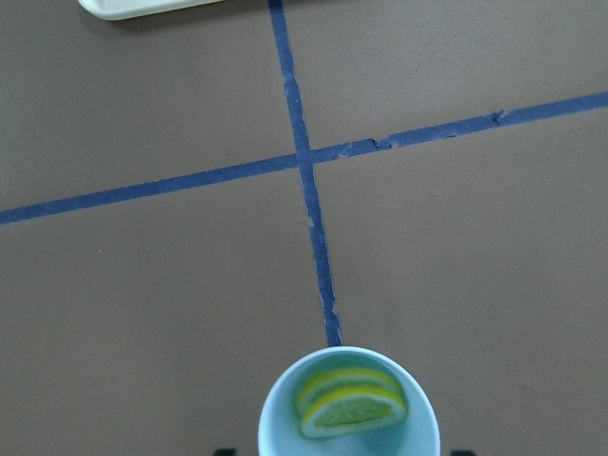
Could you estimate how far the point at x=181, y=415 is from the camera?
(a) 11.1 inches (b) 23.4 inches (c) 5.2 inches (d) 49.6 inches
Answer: a
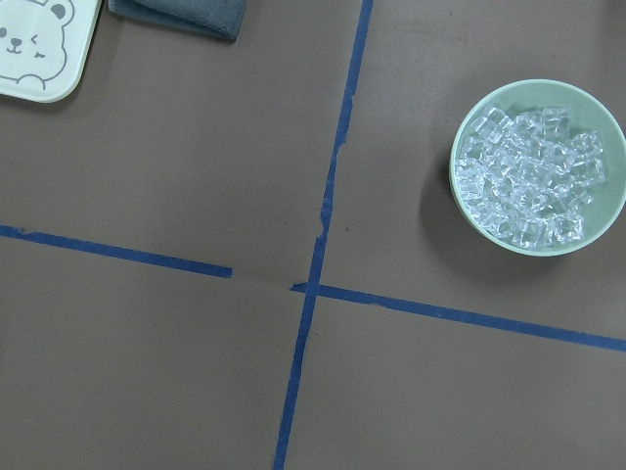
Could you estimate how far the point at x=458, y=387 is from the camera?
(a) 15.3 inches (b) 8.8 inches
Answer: a
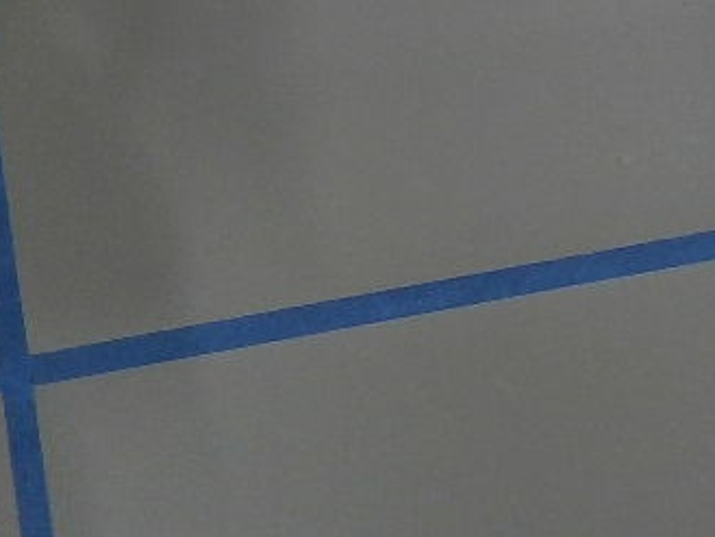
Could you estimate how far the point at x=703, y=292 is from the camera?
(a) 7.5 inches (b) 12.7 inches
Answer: b
